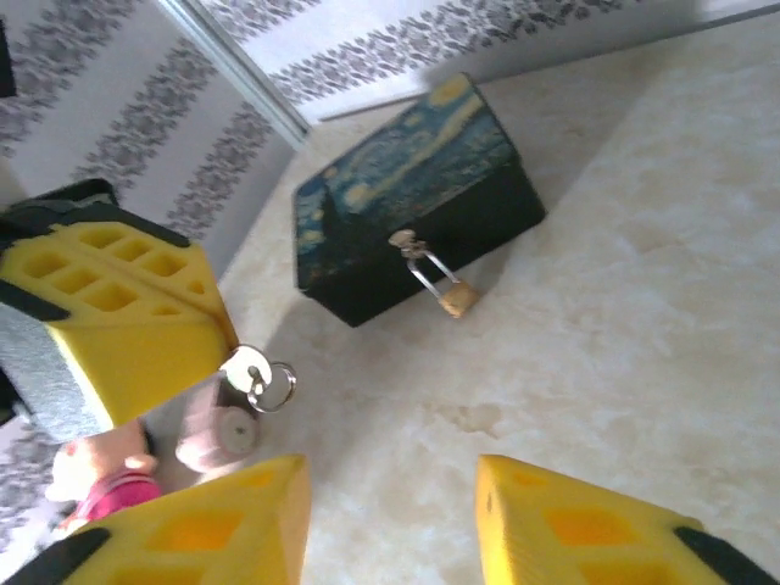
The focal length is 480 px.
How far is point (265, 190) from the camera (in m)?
0.88
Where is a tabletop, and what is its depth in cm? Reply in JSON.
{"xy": [634, 280], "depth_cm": 37.2}
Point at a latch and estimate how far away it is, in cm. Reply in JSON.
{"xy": [406, 244], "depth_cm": 44.1}
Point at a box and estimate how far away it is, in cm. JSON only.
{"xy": [414, 183], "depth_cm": 45.4}
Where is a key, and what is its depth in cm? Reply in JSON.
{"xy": [248, 366], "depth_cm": 13.9}
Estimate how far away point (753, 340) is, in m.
0.31
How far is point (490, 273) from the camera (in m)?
0.46
